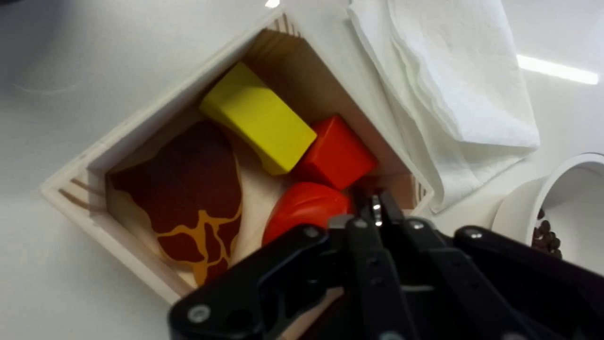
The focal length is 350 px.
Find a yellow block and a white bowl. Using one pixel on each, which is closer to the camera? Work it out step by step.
Yellow block: pixel (242, 104), depth ≈ 18.5 cm
White bowl: pixel (567, 192), depth ≈ 31.1 cm
Compare the depths: 18.5 < 31.1
Answer: yellow block
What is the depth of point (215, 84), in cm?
18.6
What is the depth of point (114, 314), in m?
0.18
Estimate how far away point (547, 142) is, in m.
0.34
